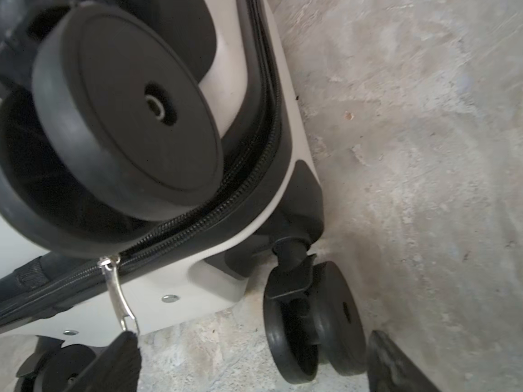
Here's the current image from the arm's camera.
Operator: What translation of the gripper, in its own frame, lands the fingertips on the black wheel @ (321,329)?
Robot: 4.2 cm to the right, 5.1 cm down, 4.6 cm forward
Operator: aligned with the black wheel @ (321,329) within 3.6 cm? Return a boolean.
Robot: false
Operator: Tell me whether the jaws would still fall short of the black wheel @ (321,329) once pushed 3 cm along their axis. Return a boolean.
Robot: true
